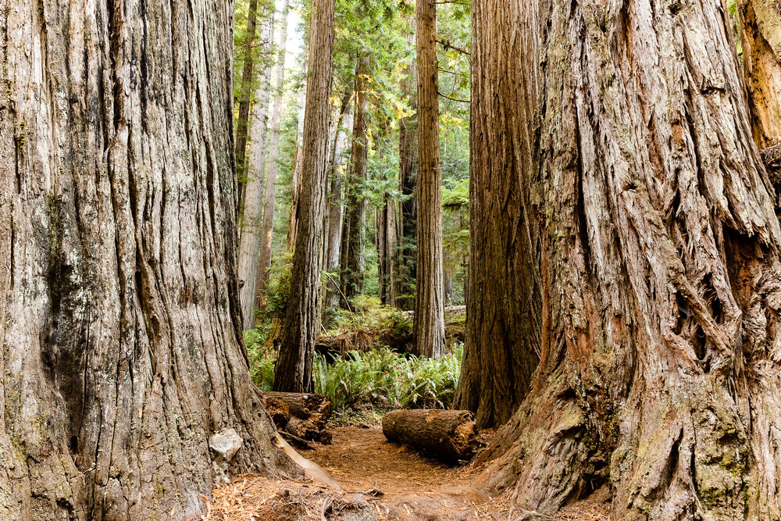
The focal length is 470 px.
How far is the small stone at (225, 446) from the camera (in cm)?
256.1
